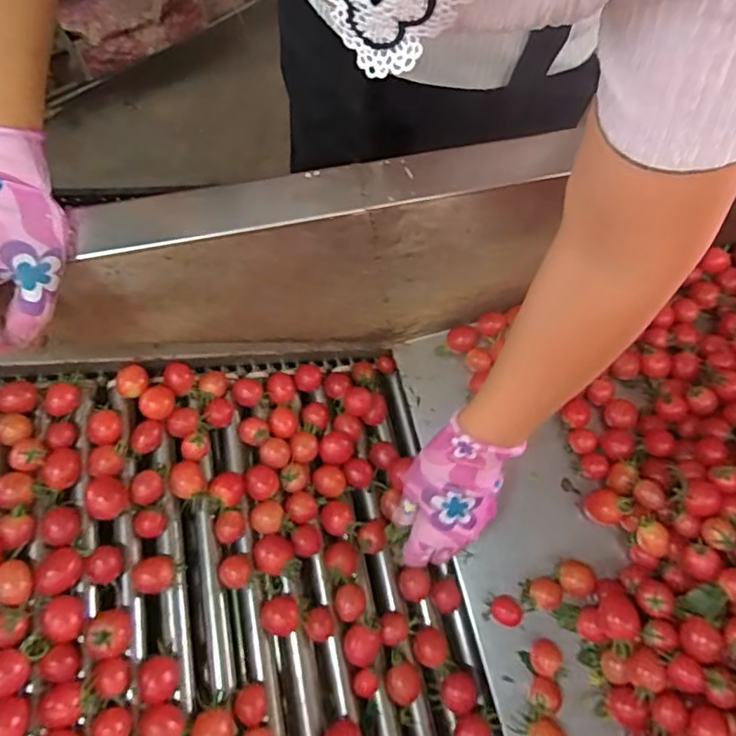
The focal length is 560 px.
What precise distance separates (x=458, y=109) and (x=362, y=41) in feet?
1.286

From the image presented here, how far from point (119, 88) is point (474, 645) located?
4.985 ft

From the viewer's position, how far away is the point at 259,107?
1.381 metres

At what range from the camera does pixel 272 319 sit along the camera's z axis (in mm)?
501

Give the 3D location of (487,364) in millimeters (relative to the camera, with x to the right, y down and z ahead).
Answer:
(123, -7, 588)

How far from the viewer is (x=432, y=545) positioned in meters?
0.462

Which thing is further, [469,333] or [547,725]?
[469,333]

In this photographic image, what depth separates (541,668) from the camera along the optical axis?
498 mm

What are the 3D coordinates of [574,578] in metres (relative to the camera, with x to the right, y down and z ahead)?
(0.177, 0.178, 0.507)

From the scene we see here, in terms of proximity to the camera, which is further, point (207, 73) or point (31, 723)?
point (207, 73)

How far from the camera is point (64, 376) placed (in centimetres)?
49.4

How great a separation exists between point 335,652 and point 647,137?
0.455m

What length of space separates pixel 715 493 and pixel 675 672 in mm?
141

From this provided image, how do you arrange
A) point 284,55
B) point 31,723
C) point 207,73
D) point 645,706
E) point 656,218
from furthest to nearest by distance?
point 207,73 > point 284,55 > point 645,706 > point 31,723 > point 656,218

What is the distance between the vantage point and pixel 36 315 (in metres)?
0.341

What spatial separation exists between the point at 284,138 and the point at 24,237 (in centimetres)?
112.7

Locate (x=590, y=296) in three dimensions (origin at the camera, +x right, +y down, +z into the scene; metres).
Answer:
(0.131, -0.044, 0.331)

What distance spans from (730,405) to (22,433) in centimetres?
60.8

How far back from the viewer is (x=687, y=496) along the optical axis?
49.0 centimetres

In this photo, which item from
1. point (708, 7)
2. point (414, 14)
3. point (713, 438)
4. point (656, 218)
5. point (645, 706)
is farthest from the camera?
point (713, 438)

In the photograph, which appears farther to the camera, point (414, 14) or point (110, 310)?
point (110, 310)

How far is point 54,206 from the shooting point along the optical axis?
0.349 m

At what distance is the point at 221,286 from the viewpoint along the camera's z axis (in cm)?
43.0
